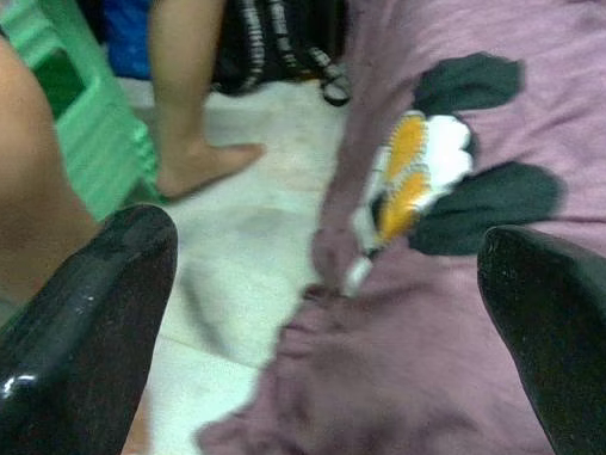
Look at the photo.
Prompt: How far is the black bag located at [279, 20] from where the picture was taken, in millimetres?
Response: 1050 millimetres

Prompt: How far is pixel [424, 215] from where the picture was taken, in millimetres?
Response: 332 millimetres

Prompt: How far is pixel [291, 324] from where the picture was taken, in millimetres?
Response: 657 millimetres

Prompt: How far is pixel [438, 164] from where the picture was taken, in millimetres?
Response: 364 millimetres

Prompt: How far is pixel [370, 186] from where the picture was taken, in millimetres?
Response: 475 millimetres

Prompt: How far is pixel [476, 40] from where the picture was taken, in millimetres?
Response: 456 millimetres

